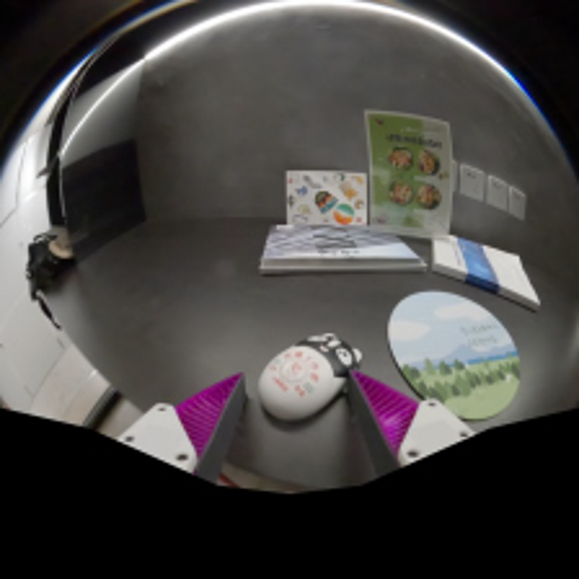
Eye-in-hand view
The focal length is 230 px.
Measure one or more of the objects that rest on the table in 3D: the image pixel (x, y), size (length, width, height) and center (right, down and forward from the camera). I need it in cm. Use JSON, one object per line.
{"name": "white computer mouse", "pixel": [311, 373], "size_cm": [9.0, 4.9, 4.7], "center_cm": [1.9, 7.5, 17.6]}

